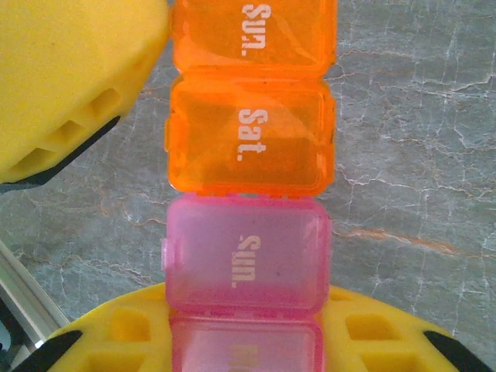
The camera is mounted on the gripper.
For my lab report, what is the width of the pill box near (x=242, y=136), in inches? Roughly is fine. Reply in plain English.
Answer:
The pill box near (x=242, y=136): about 1 in.
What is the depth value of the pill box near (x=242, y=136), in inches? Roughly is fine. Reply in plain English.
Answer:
I'd estimate 3 in.
